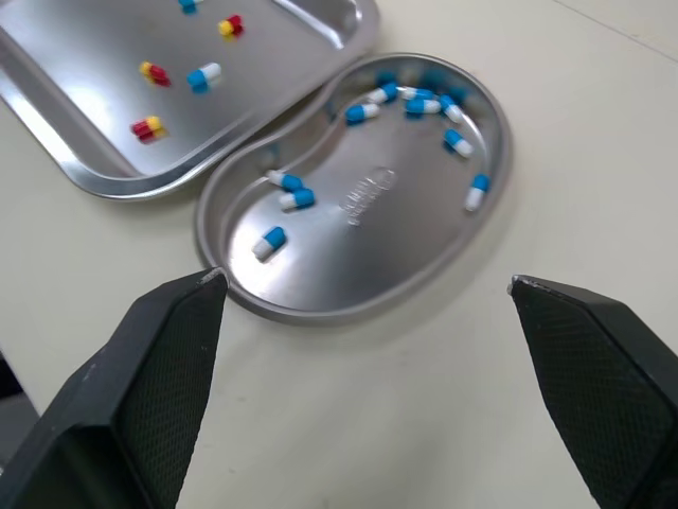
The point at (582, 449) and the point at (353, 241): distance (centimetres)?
Roughly 15.4 cm.
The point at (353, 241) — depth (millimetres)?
Looks like 218 mm.
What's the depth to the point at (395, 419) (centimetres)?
Somewhere near 17.8 cm.
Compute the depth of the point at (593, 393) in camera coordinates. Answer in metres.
Roughly 0.071 m.
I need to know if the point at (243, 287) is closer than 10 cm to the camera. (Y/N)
N
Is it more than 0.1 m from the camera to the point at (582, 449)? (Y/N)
N
